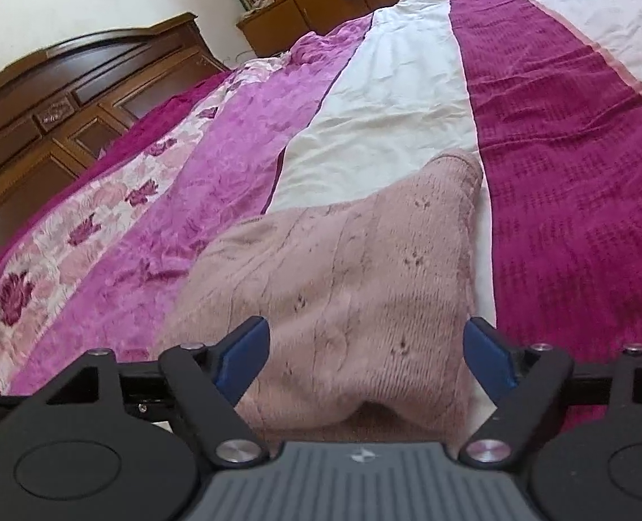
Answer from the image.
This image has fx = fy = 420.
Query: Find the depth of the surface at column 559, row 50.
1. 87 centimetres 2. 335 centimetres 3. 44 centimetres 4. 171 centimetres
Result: 3.
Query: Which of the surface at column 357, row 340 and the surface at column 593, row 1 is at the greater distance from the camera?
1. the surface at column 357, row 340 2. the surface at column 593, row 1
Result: 2.
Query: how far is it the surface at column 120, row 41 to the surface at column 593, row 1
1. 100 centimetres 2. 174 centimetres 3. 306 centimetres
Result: 2.
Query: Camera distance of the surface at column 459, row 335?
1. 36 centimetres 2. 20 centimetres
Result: 2.
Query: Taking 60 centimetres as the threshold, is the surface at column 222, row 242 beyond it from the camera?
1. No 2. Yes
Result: 1.
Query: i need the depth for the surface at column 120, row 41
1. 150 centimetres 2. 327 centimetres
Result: 1.
